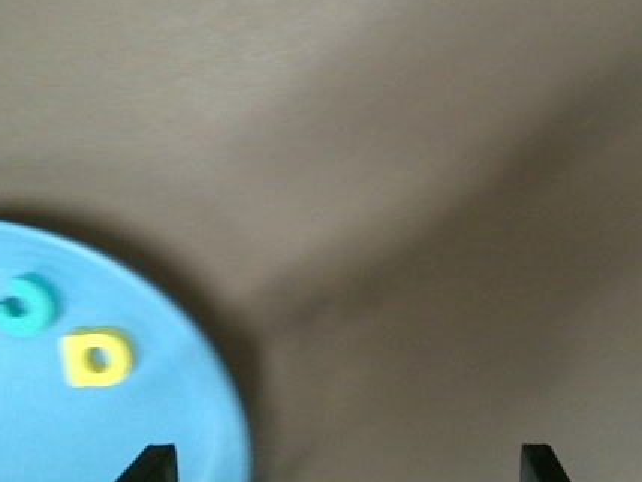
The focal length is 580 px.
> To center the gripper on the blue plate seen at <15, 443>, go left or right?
left
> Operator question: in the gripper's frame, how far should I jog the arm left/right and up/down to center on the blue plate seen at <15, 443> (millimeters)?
154 left, 37 down
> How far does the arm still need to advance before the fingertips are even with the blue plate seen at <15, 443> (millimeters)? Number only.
86
